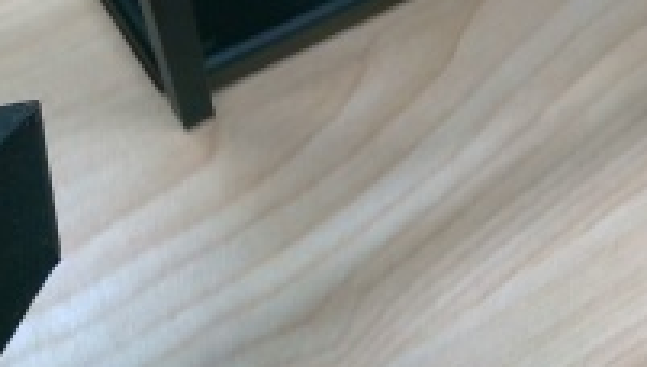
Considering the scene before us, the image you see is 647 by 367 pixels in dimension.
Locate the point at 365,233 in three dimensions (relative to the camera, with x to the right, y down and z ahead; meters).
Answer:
(0.010, 0.012, 0.178)

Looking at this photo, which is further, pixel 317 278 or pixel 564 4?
pixel 564 4

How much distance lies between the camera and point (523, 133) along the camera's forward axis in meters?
0.196

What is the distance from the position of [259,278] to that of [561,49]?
11.8cm

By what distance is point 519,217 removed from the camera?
0.182 m

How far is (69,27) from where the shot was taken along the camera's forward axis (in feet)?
0.707

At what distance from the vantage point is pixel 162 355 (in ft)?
0.525

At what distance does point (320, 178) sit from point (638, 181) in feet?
0.278

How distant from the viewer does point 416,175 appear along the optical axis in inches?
7.40

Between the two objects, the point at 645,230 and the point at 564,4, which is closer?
the point at 645,230

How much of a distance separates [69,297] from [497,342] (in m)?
0.101

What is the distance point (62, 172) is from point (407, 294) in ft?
0.315

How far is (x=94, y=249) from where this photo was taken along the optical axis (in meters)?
0.174

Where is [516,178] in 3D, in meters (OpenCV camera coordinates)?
(0.051, -0.002, 0.188)

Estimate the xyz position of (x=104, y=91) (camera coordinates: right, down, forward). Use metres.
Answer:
(-0.064, -0.027, 0.202)

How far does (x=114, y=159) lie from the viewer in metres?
0.189

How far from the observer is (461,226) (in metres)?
0.180

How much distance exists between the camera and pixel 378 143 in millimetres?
193

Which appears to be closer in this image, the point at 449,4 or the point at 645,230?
the point at 645,230

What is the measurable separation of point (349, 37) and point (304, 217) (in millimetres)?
66

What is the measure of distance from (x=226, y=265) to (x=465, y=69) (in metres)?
0.093
